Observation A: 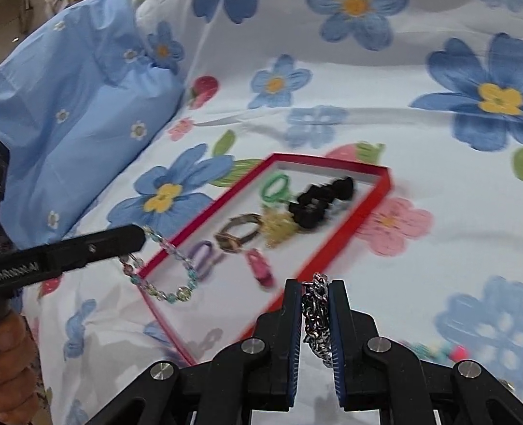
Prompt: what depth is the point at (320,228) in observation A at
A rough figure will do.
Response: 33 centimeters

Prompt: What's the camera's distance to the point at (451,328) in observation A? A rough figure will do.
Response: 18 centimeters

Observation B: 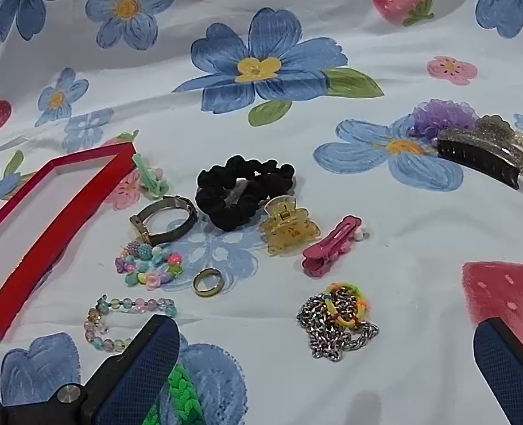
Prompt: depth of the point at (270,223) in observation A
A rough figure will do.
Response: 34 centimeters

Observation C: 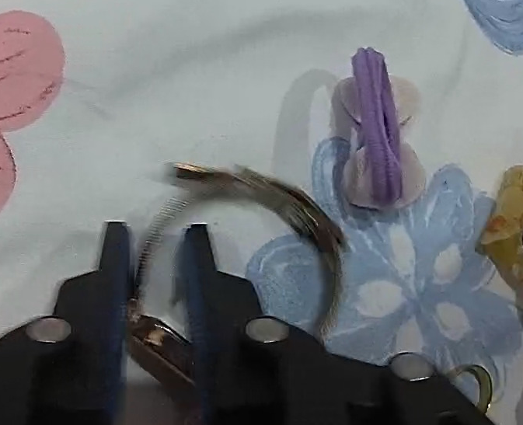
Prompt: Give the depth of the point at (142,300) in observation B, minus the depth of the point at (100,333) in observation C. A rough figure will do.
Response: 17 centimeters

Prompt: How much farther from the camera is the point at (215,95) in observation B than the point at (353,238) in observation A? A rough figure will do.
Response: 22 centimeters

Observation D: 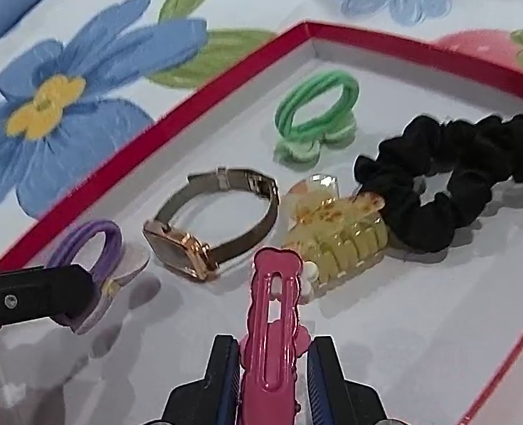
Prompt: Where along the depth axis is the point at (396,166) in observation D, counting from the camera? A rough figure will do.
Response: 17 centimeters

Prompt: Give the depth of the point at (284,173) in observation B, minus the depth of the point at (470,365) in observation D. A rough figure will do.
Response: 18 centimeters

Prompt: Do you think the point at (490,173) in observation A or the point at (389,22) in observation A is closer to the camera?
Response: the point at (490,173) in observation A

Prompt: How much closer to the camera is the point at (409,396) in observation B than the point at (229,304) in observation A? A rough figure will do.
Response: 15 centimeters

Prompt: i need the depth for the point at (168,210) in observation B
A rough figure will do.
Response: 34 centimeters

